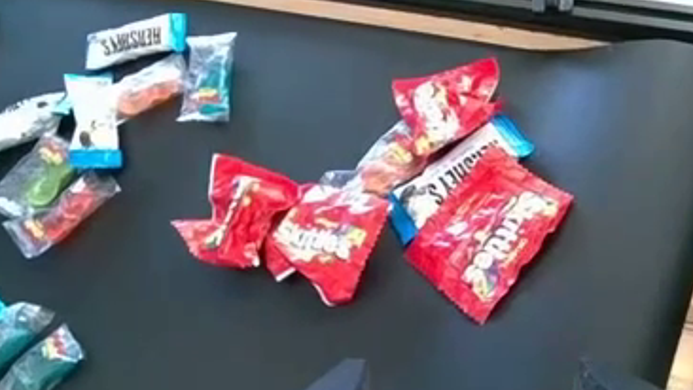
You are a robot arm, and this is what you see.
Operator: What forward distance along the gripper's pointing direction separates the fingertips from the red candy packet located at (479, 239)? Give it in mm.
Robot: 225 millimetres or so.
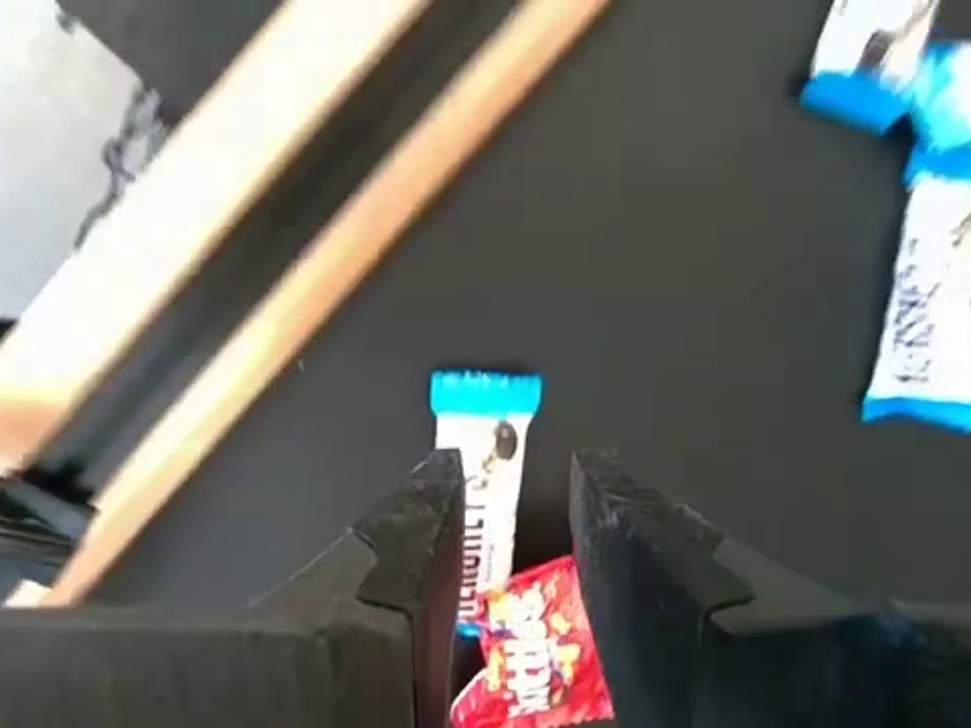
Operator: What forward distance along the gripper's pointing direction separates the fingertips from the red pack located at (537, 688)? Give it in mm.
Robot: 68 millimetres or so.
